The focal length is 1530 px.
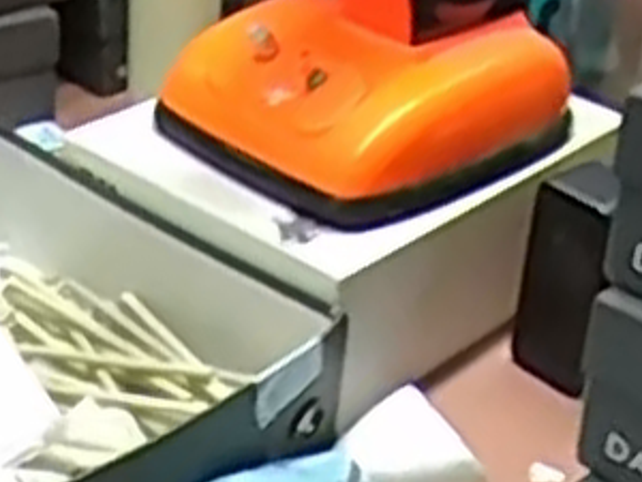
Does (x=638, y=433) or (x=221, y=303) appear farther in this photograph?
(x=221, y=303)

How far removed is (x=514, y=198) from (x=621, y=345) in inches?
8.97

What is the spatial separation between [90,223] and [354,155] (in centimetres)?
18.0

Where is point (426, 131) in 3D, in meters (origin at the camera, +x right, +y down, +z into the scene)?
(0.059, -0.061, 0.853)

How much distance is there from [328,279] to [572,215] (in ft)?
0.49

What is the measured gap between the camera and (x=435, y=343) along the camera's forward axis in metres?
0.89

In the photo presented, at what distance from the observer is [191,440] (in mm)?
753

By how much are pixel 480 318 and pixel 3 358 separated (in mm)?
286

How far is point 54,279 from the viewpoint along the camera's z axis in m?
0.92

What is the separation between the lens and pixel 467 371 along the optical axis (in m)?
0.90

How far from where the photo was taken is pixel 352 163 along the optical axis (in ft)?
2.72

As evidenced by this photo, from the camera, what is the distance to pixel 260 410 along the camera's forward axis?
29.92 inches

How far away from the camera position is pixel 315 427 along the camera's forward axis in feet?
2.65

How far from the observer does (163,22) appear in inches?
42.80

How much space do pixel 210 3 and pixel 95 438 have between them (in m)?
0.40

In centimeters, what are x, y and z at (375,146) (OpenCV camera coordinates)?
(3.0, -5.1, 83.2)

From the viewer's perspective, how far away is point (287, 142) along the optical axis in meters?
0.83

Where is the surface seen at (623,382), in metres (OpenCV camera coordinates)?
(0.132, 0.061, 0.667)

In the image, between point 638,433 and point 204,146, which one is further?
point 204,146

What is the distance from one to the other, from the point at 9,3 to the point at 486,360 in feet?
1.46
